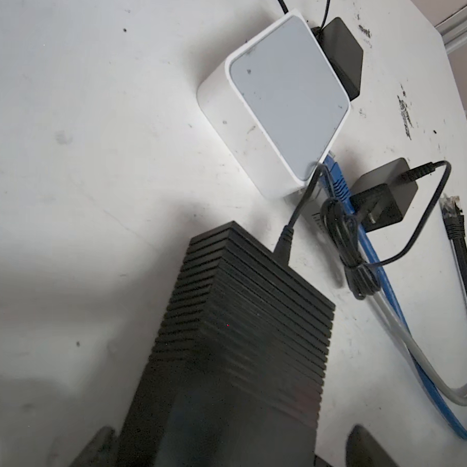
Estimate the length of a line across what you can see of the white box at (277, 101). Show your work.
True size: about 6.8 cm
Edge pixels: (239, 47), (321, 161)
Size in pixels = sqrt((321 - 239)^2 + (161 - 47)^2) = 140 px
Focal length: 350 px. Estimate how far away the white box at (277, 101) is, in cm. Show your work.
Depth = focal length * true size / size in pixels = 350 * 6.8 / 140 = 17.0 cm
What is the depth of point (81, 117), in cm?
12.6
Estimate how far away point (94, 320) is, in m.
0.11
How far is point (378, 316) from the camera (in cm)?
23.2
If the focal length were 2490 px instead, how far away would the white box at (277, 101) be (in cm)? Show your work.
Depth = focal length * true size / size in pixels = 2490 * 6.8 / 140 = 120.9 cm
